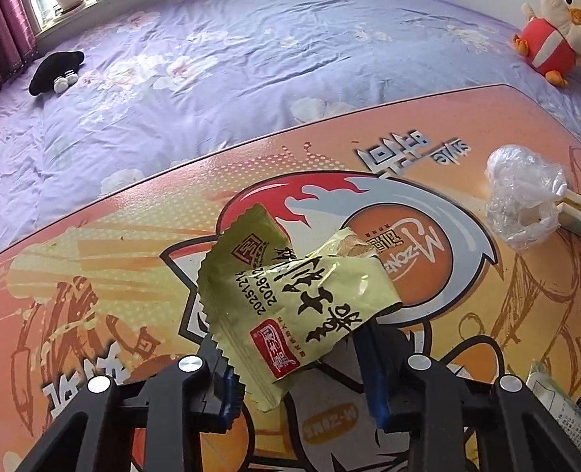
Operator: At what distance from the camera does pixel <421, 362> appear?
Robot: 0.076 meters
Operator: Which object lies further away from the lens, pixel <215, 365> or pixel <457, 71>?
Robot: Pixel <457, 71>
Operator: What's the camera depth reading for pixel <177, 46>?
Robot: 0.819 meters
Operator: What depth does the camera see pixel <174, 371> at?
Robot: 0.076 meters
